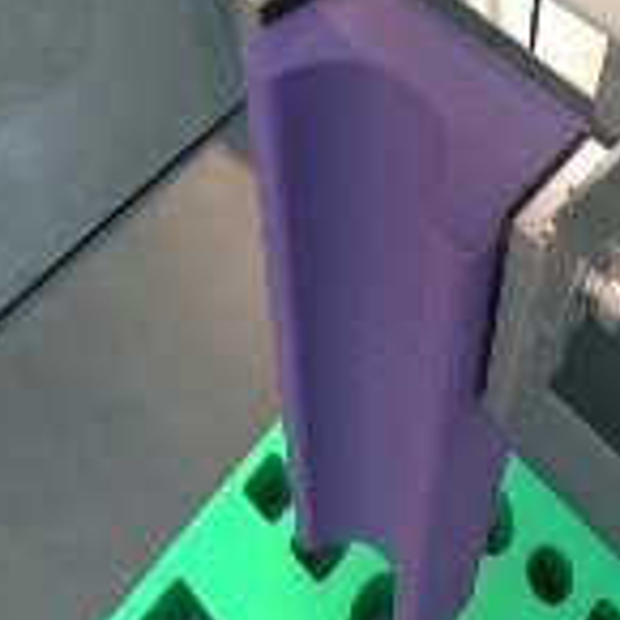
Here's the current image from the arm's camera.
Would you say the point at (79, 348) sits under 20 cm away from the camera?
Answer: no
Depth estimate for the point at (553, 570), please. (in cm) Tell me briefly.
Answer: The point at (553, 570) has a depth from the camera of 37.8 cm.
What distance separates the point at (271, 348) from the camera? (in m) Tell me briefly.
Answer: In this image, the depth of the point at (271, 348) is roughly 0.496 m.
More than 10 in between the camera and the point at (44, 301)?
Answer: yes
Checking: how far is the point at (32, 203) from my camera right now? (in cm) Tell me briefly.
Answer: In this image, the depth of the point at (32, 203) is roughly 52.8 cm.
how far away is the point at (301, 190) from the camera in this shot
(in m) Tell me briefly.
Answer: The range from the camera to the point at (301, 190) is 0.152 m.
